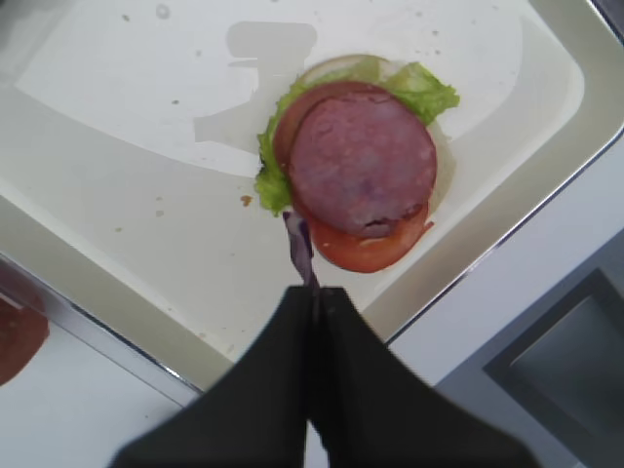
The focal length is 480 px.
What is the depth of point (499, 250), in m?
0.259
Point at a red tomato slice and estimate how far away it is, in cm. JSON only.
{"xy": [349, 253], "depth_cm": 22.2}
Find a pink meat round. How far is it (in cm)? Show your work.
Pixel: (363, 166)
Opposite edges: (312, 109), (412, 216)
Size in the image = sqrt((412 - 312)^2 + (216 - 109)^2) = 146 px
True size: about 6.6 cm
Depth = focal length * true size / size in the image = 480 * 6.6 / 146 = 21.7 cm
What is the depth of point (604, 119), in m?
0.222
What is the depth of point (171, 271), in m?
0.248
